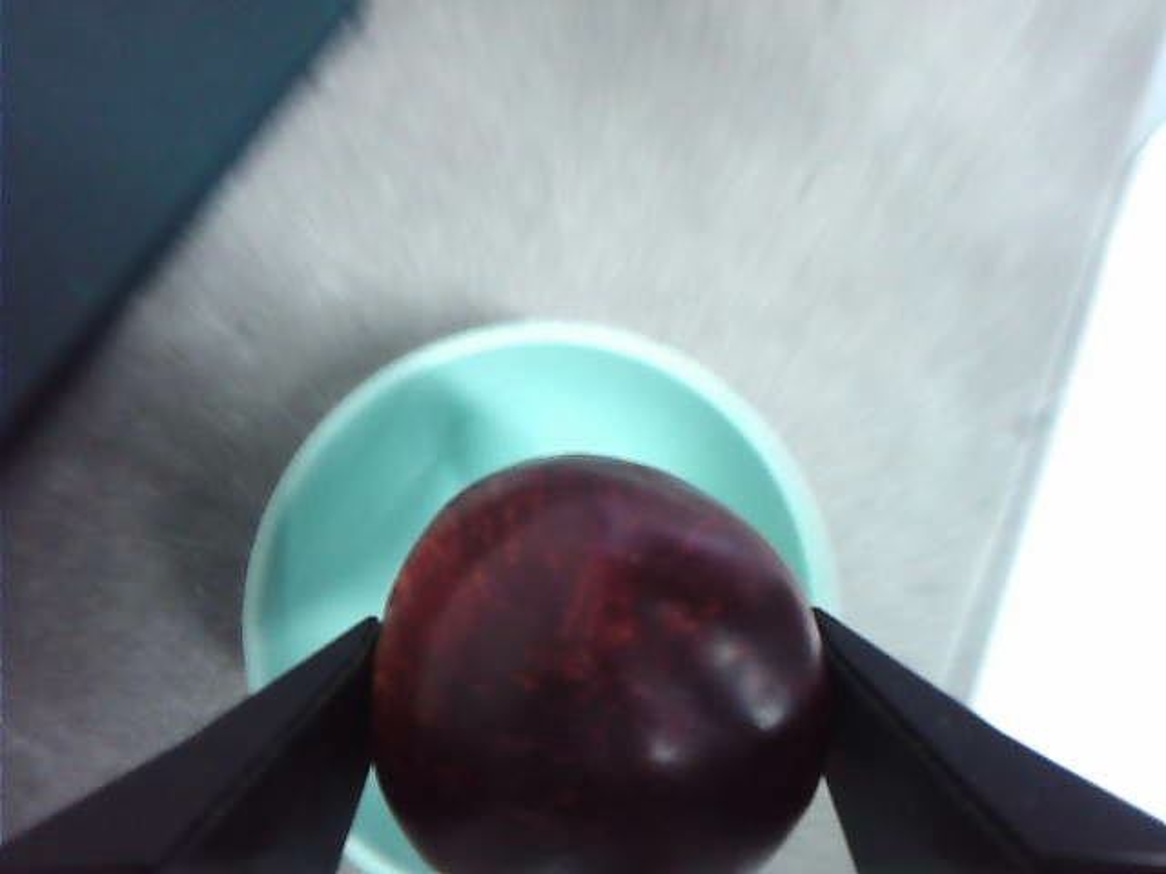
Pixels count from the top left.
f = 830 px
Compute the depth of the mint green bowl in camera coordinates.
Approximately 7.6 inches
